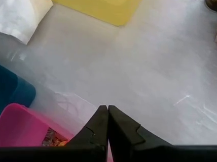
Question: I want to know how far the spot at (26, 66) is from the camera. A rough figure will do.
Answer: 33 centimetres

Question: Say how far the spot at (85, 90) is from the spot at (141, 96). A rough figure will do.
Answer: 10 centimetres

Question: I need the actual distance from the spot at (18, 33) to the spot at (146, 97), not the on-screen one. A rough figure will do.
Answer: 26 centimetres

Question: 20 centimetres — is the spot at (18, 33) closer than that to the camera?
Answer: No

